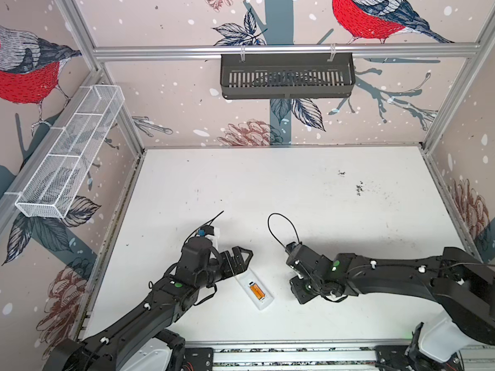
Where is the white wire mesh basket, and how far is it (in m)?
(50, 189), 0.724 m
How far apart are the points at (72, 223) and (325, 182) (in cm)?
83.2
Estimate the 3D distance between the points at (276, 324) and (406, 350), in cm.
32.8
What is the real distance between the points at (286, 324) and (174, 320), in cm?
32.4
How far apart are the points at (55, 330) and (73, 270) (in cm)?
15.5
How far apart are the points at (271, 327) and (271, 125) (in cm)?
74.1
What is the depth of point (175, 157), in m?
1.24
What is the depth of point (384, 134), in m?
1.25
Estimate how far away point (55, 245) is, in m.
0.82
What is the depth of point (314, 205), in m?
1.07
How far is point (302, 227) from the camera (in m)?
1.01
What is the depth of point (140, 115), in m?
1.19
